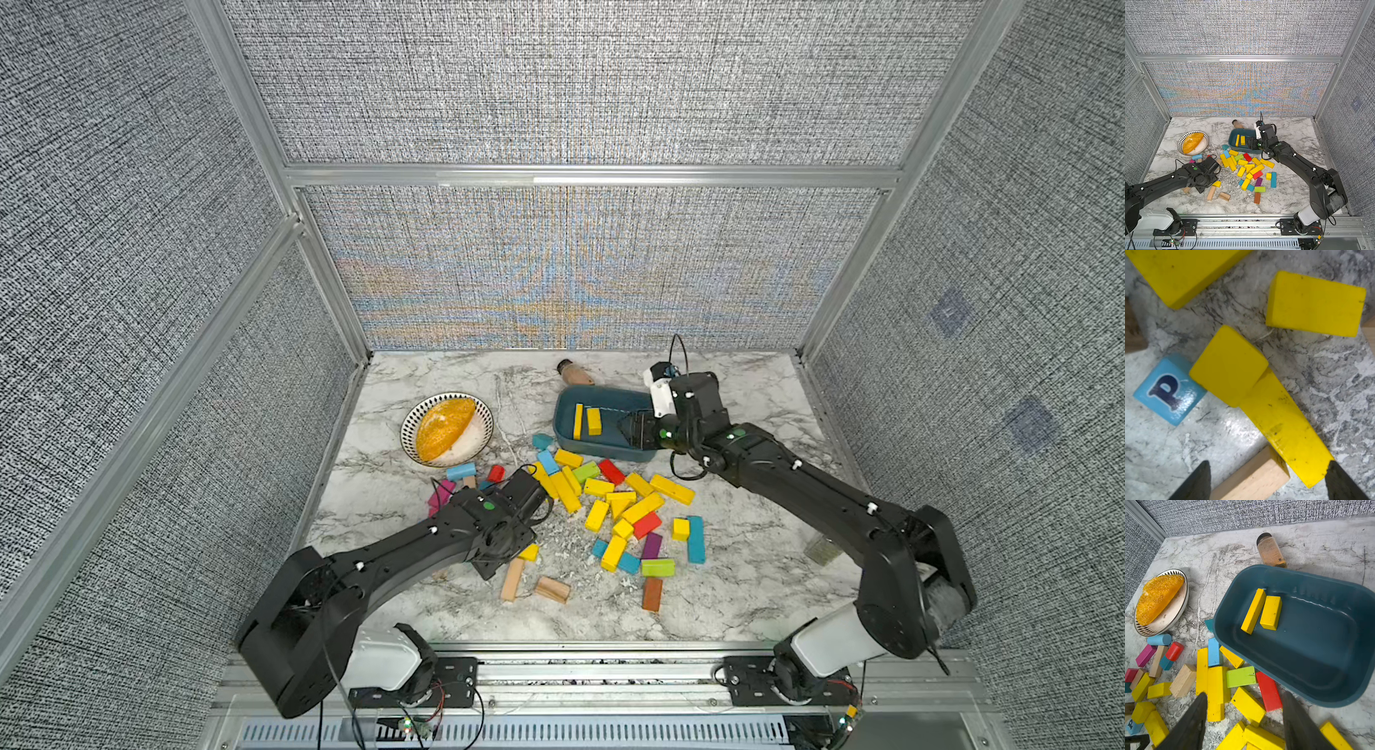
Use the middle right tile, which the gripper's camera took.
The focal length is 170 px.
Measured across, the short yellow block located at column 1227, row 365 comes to 2.9 centimeters.
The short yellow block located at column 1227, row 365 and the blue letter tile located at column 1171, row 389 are 3.6 centimeters apart.
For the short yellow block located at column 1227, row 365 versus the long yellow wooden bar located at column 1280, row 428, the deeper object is the long yellow wooden bar.
